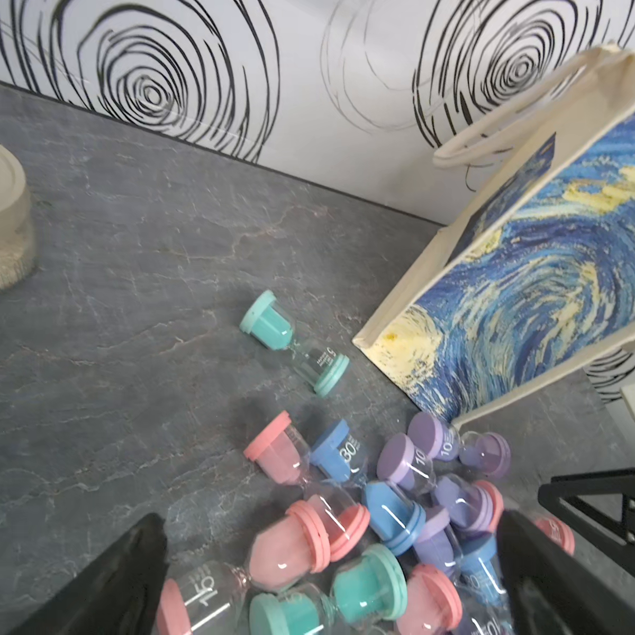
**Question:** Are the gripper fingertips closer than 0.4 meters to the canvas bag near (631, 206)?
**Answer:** yes

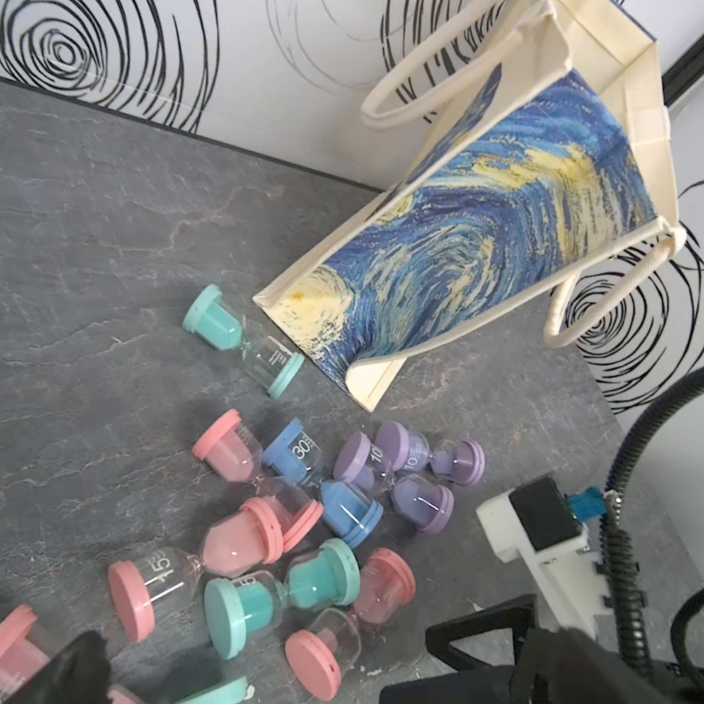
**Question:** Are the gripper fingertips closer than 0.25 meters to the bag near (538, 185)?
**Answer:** no

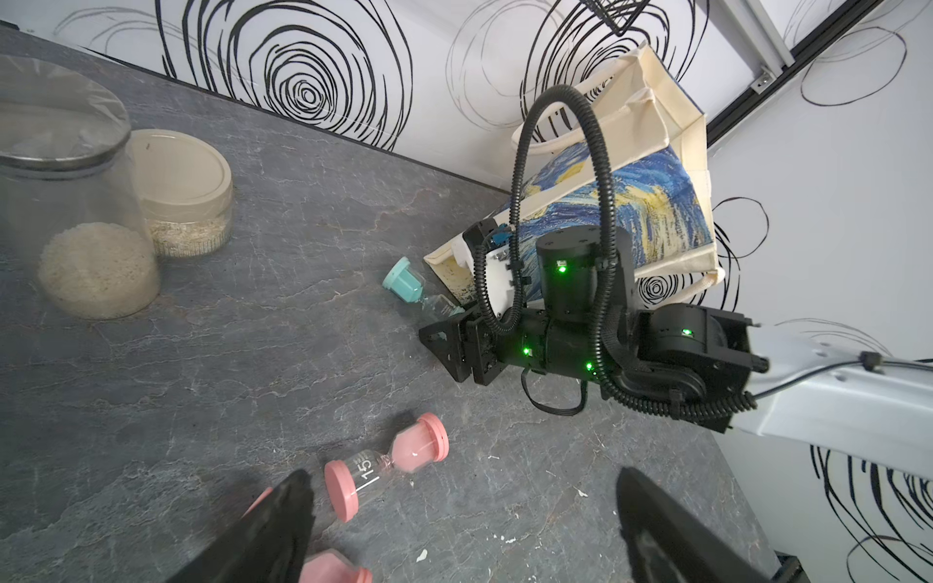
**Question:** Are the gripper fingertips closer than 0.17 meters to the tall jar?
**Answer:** no

